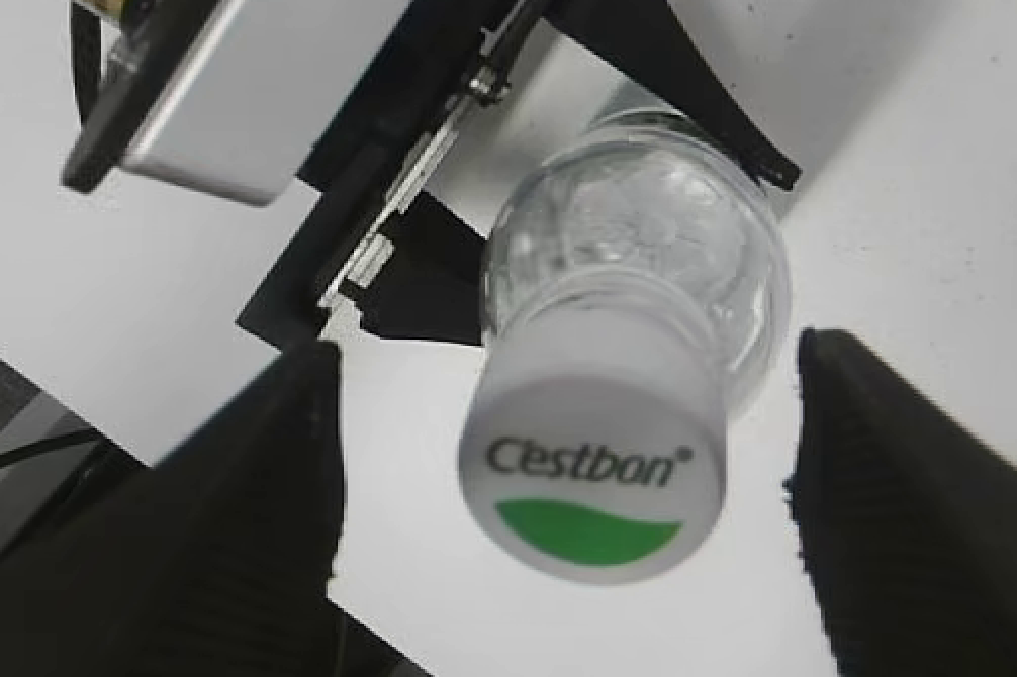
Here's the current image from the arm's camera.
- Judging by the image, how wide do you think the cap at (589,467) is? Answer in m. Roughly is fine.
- roughly 0.03 m
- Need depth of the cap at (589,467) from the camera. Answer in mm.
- roughly 113 mm
